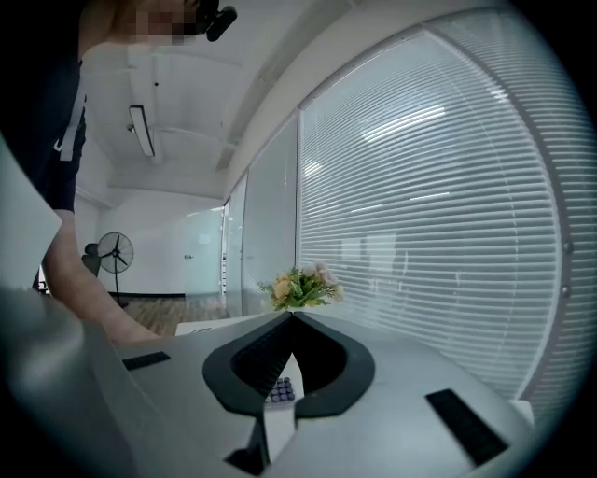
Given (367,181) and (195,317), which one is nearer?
(367,181)

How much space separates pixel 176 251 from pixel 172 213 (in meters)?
0.83

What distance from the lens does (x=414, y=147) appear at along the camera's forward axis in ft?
1.13

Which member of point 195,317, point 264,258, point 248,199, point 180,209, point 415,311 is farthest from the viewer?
point 180,209

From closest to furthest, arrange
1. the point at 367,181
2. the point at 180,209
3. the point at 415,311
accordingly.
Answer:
the point at 415,311 < the point at 367,181 < the point at 180,209

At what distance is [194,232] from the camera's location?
102.35 inches

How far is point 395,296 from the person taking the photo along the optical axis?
40.1cm

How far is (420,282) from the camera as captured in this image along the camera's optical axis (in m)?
0.34

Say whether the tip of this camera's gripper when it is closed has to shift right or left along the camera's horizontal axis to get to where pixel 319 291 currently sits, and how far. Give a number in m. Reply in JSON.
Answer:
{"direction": "right", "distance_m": 0.070}

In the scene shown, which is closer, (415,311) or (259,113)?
(415,311)

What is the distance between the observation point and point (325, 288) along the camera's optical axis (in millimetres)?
429

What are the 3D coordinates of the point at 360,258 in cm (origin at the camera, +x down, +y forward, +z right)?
(6.9, 51.0, 23.3)

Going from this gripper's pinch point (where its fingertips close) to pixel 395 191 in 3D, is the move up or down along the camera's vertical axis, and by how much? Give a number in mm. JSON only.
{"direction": "up", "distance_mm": 216}

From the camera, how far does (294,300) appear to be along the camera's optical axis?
40.9 cm

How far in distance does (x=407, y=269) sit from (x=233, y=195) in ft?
8.06

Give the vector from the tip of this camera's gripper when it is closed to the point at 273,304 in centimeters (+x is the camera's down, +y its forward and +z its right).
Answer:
(15.7, 32.2, -7.5)

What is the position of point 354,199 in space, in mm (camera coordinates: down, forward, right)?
(-165, 538, 222)

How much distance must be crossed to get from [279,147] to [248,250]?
100.5cm

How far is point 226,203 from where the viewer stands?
279.5 centimetres

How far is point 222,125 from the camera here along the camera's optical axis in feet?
5.85

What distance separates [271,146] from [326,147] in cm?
76.4

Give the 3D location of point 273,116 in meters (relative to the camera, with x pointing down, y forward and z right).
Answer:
(-1.292, 1.183, -0.266)

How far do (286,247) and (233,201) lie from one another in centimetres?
172.8

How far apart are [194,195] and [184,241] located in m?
1.04

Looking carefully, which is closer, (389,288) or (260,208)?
(389,288)

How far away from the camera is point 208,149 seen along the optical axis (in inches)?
91.26

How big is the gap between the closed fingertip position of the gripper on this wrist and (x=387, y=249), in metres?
0.45
